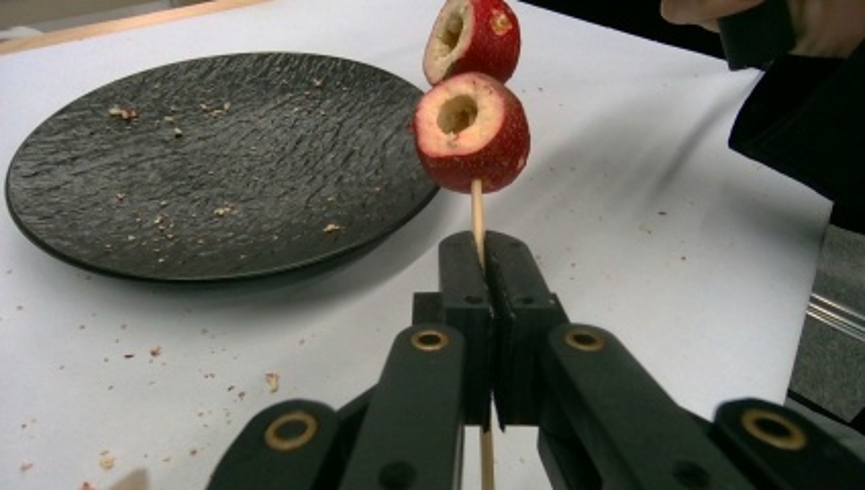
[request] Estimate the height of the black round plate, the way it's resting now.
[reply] It stands 23mm high.
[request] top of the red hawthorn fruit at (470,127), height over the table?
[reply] Its top is 98mm up.
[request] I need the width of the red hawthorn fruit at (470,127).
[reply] Just about 31mm.
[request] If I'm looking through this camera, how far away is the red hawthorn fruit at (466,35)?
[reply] I'd estimate 132mm.
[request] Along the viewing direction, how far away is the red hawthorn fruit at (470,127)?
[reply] It's about 119mm away.
